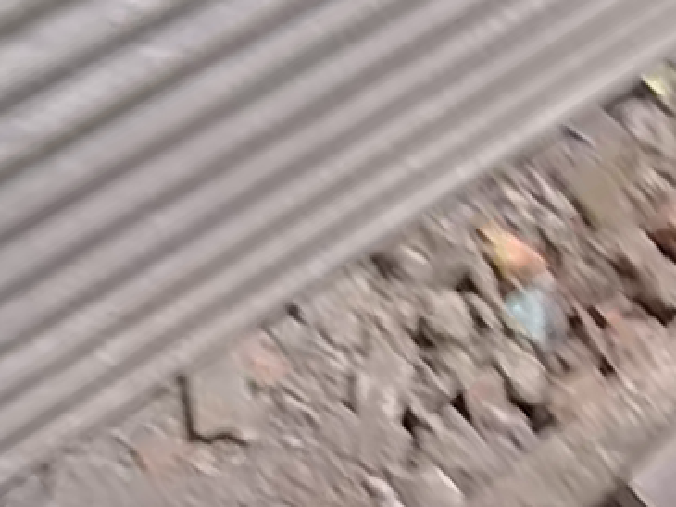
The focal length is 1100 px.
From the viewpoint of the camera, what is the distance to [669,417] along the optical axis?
4.652 feet

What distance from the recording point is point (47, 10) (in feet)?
3.528

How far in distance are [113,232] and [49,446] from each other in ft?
1.107

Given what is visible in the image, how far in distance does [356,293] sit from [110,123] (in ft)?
1.605

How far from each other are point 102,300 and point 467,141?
1.750 ft

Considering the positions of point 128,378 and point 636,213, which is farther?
point 636,213

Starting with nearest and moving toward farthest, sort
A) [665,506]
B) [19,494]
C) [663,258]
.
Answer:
[665,506]
[19,494]
[663,258]

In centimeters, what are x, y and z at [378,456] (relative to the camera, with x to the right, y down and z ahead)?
(5.7, 27.4, 148.7)

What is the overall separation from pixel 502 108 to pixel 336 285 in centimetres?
34.1

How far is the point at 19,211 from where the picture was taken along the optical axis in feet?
3.949

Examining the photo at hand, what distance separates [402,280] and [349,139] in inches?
9.97

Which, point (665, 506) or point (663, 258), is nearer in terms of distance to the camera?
point (665, 506)

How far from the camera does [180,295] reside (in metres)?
1.417

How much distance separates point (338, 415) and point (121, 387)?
11.12 inches

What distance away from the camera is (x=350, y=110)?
1.375 m

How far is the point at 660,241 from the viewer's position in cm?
162.4

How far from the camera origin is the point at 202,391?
59.41 inches

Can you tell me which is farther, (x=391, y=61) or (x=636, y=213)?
(x=636, y=213)

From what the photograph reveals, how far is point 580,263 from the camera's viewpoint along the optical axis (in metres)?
1.616

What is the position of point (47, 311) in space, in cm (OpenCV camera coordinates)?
(-32.6, 6.8, 132.3)

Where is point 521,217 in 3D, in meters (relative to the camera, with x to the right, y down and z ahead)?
(0.278, -0.054, 1.648)

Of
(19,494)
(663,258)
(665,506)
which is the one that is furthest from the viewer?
(663,258)

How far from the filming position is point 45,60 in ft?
3.673
